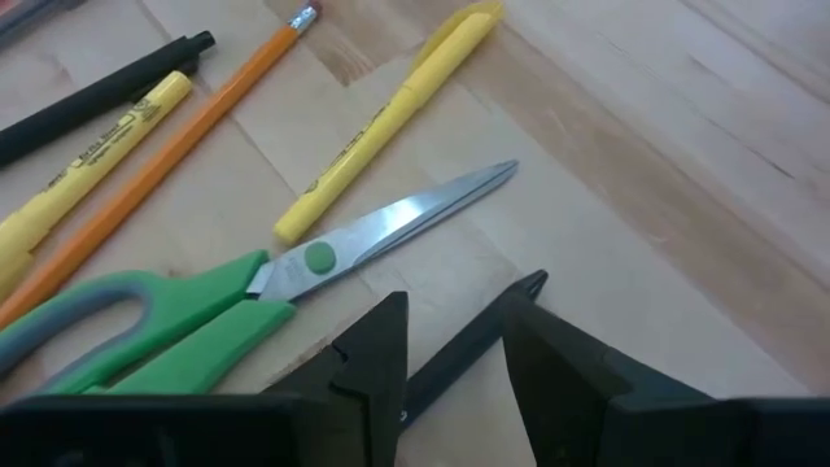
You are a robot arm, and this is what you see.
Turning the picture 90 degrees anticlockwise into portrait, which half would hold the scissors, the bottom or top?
Bottom
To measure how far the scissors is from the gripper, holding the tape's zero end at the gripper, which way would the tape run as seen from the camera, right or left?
Left
